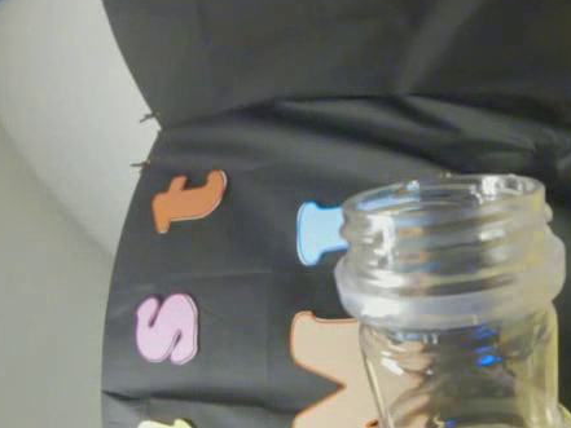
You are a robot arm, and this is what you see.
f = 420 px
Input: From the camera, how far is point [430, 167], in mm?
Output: 1037 mm
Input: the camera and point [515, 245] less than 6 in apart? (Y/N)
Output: Y
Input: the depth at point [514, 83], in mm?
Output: 1012 mm
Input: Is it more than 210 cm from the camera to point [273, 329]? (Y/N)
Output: N
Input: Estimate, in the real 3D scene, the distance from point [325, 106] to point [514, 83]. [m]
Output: 0.569 m
